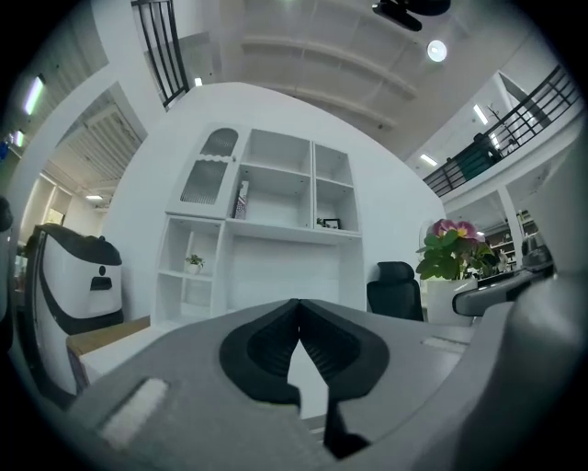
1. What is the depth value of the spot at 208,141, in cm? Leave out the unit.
63.8
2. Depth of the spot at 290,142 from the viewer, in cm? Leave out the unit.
83.6
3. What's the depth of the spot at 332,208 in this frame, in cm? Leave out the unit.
99.5
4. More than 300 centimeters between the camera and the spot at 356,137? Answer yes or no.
No.
